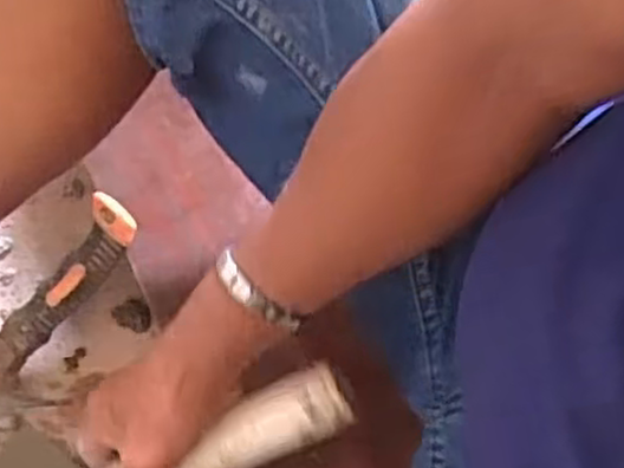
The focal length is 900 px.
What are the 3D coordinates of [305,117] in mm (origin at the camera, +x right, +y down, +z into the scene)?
(-5, -57, 459)

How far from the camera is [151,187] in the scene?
2.080 feet

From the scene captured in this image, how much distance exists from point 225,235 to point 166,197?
2.01 inches

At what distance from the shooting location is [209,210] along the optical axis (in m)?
0.631

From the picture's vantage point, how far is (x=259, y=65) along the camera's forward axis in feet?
1.525

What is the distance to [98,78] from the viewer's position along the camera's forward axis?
51.3 centimetres

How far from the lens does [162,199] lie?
0.630 meters

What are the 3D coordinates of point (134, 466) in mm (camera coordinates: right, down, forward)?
(-91, 118, 444)

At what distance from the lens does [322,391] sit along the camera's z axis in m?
0.467

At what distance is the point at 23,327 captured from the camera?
0.602 m

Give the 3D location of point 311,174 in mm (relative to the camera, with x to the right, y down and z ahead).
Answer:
(-1, -26, 408)

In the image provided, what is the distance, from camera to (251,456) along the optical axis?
0.480 metres

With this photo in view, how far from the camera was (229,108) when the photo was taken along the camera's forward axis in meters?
0.511
